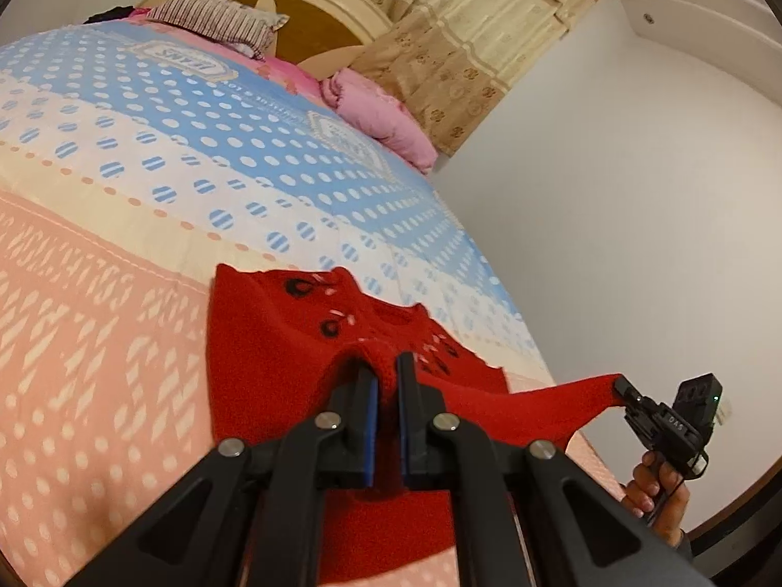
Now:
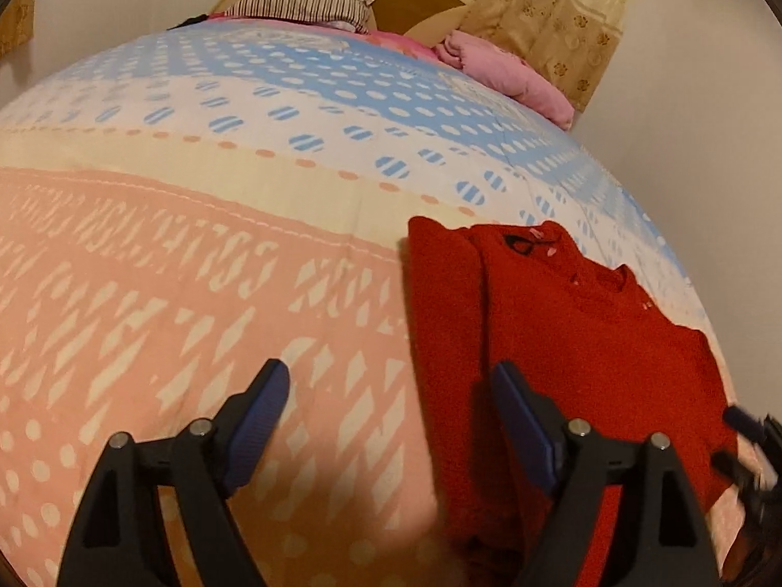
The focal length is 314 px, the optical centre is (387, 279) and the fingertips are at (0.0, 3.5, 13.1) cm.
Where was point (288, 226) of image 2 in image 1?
[141, 264]
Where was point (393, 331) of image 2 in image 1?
[196, 338]
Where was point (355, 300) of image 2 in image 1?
[175, 316]
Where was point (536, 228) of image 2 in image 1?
[319, 273]
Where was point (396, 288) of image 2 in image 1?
[202, 310]
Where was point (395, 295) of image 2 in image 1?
[201, 315]
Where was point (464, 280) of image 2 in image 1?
[240, 311]
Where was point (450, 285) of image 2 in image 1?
[232, 314]
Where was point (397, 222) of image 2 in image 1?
[213, 265]
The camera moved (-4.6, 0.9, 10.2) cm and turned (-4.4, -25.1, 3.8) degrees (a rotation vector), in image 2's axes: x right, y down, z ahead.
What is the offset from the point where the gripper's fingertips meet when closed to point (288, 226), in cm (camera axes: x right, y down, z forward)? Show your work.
In image 1: (141, 264)
Lens distortion: too large to triangulate
Depth: about 17.1 cm
Right of the camera: about -5.6 cm
Down from the camera: about -3.0 cm
Offset = (right, down, depth) - fingertips = (-5.6, -3.0, 17.1) - (0.0, 3.5, 13.1) = (-5.6, -6.5, 4.0) cm
Is that point where the fingertips would close? no
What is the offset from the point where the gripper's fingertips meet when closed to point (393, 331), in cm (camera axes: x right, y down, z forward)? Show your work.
In image 1: (196, 338)
Lens distortion: too large to triangulate
Depth: about 15.1 cm
Right of the camera = (x - centre x) * depth / focal length = (393 - 387) * 15.1 / 314 = 0.3 cm
Down from the camera = (y - centre y) * depth / focal length = (331 - 279) * 15.1 / 314 = 2.5 cm
Offset = (right, down, depth) - fingertips = (0.3, 2.5, 15.1) - (0.0, 3.5, 13.1) = (0.3, -1.0, 2.0) cm
Is that point where the fingertips would close? no
